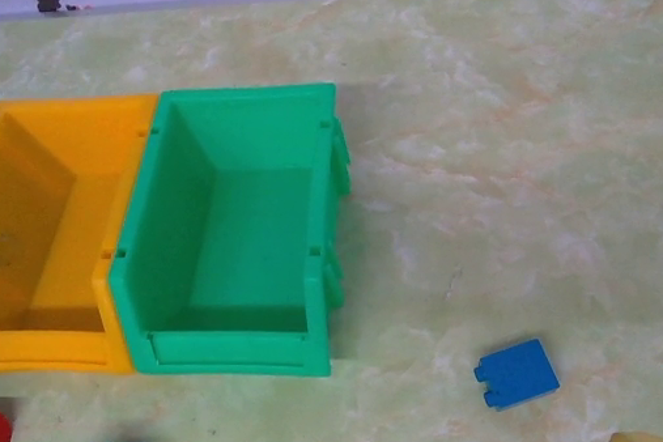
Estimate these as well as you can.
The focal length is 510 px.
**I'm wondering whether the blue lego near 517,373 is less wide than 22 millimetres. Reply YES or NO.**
NO

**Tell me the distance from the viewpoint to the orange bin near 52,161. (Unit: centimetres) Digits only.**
38.9

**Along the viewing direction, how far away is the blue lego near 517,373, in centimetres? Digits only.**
30.4

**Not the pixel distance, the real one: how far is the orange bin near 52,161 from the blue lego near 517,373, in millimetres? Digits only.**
376

